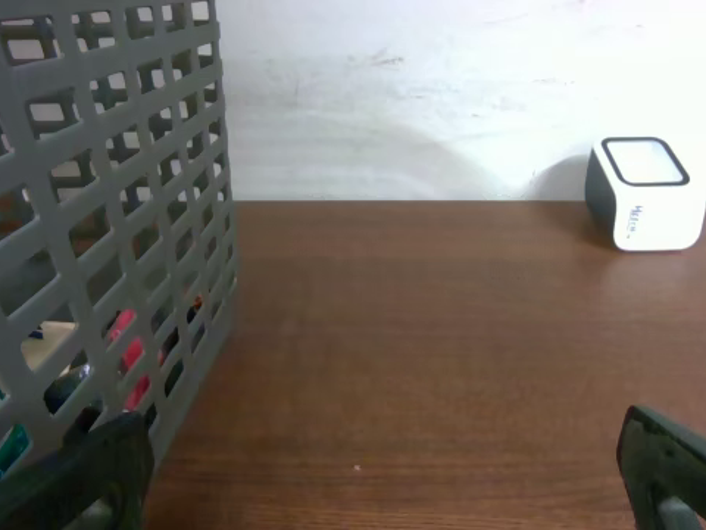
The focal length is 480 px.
Input: Work out which of pixel column 303, row 351 and pixel column 699, row 140 is closer to the camera. Answer in a sentence.
Output: The closer one is pixel column 303, row 351.
Input: At which pixel can you see the wall, and how far away, in cm?
Output: column 431, row 89, 56 centimeters
Input: For the log: distance between pixel column 602, row 255 and pixel column 272, row 256? Round it. Answer in a sentence.
Output: It comes to 34 centimeters.
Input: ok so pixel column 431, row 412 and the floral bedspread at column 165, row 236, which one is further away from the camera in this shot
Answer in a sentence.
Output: I can't tell, because I don't see any floral bedspread.
